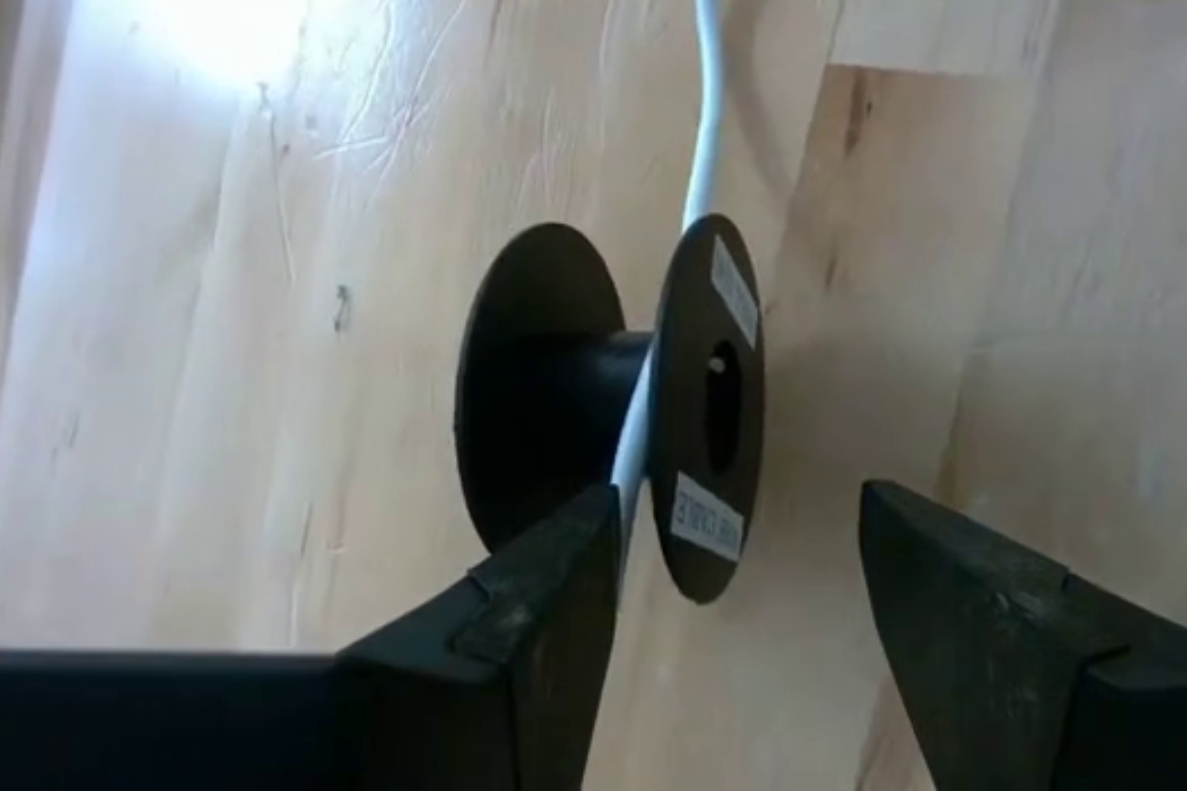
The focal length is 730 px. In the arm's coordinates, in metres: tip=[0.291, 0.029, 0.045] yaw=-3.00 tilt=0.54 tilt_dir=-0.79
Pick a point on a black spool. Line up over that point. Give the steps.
Black spool: at (706, 407)
Spot straight below the gripper: (796, 495)
Gap right in the image ~ -0.007 m
Gap up in the image ~ 0.017 m
Image right, in the arm's axes = (cos(yaw), sin(yaw)) = (cos(-3.00), sin(-3.00)) = (-0.990, -0.141)
Image up, in the arm's axes = (-sin(yaw), cos(yaw)) = (0.141, -0.990)
Move = gap right * image right + gap up * image up = -0.007 * (-0.990, -0.141) + 0.017 * (0.141, -0.990) = (0.009, -0.016) m
New position = tip + move = (0.291, 0.029) + (0.009, -0.016) = (0.300, 0.013) m
Distance to move = sqrt(0.009**2 + (-0.016)**2) = 0.018 m
Lined up before the move (within 0.02 m)? 0.018 < 0.02, so yes
